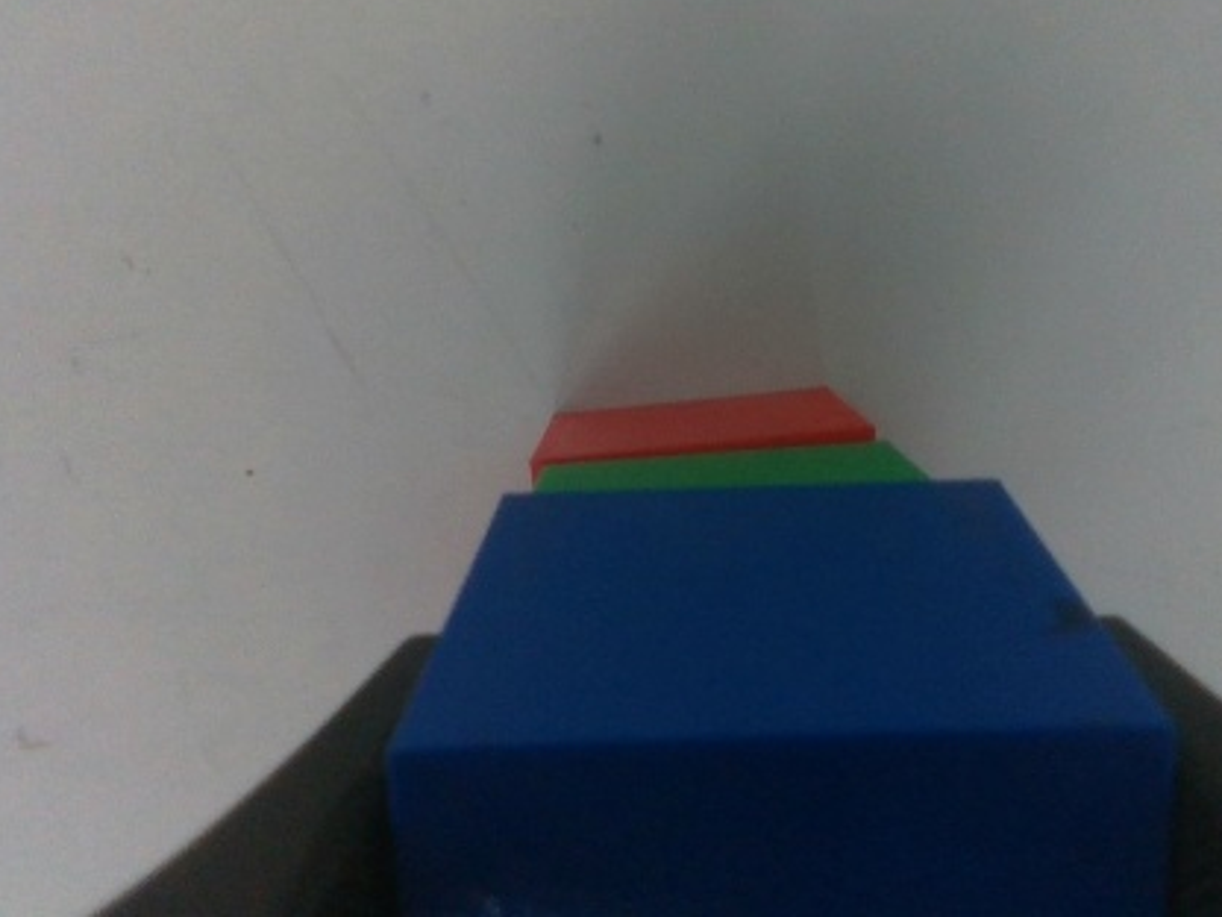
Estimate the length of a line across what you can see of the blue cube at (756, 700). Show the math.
True size: about 5.4 cm
Endpoints: (412, 700), (1155, 700)
Apparent size = 1155 - 412 = 743 px
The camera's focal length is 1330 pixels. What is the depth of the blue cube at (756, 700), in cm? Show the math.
Distance from the camera = focal length * true size / apparent size = 1330 * 5.4 / 743 = 9.7 cm
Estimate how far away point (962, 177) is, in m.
0.230
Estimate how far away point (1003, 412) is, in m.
0.236
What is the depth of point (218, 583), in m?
0.231
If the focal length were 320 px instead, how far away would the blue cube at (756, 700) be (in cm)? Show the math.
Distance from the camera = focal length * true size / apparent size = 320 * 5.4 / 743 = 2.3 cm
